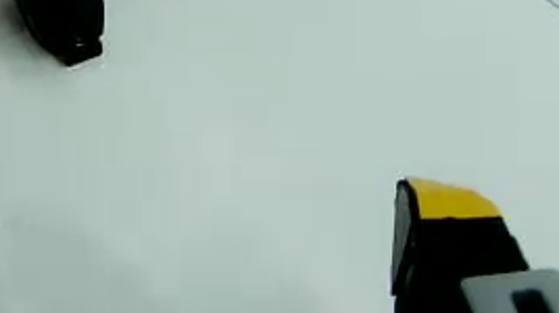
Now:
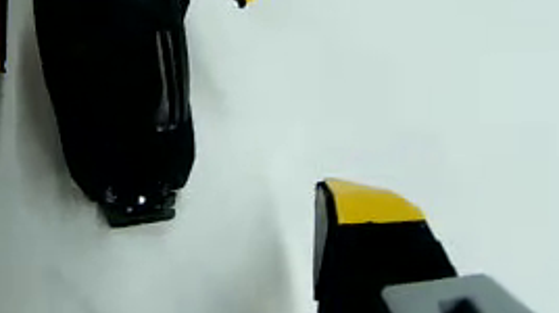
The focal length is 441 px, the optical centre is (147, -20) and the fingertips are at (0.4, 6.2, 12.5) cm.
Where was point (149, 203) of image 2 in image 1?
[84, 45]
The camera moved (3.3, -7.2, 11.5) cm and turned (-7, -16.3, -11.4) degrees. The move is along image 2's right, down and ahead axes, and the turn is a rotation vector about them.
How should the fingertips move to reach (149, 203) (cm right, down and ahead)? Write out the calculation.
Match in image 1: (84, 45)
Lens distortion: too large to triangulate
Depth by eye ~ 13.3 cm
Right of the camera ~ 0.0 cm
Down from the camera ~ 7.4 cm
From the fingertips = (right, down, depth) - fingertips = (0.0, 7.4, 13.3) - (0.4, 6.2, 12.5) = (-0.4, 1.2, 0.8) cm
Between the fingers? maybe
